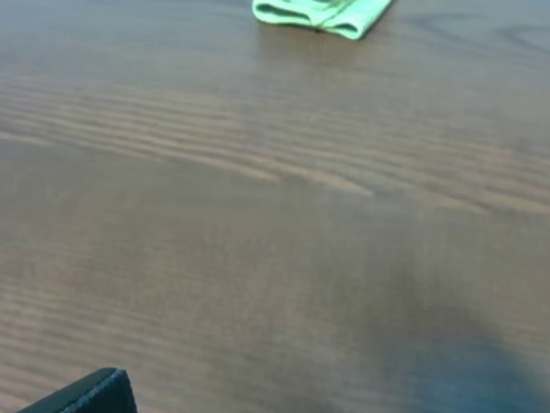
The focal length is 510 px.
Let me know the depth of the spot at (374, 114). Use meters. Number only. 0.375
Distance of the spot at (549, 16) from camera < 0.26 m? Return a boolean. False
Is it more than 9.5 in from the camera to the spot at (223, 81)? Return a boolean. True
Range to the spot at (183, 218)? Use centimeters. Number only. 31.3
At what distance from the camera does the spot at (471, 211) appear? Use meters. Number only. 0.299
